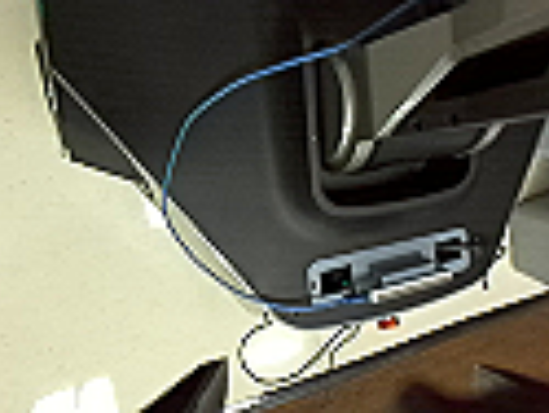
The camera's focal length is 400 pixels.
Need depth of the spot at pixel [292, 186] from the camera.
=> 16.2in
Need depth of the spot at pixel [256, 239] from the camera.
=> 16.4in
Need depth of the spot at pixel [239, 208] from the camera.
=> 15.9in
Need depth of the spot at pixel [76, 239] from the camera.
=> 27.2in
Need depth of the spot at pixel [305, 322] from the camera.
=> 17.3in
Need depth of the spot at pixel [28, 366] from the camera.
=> 28.0in
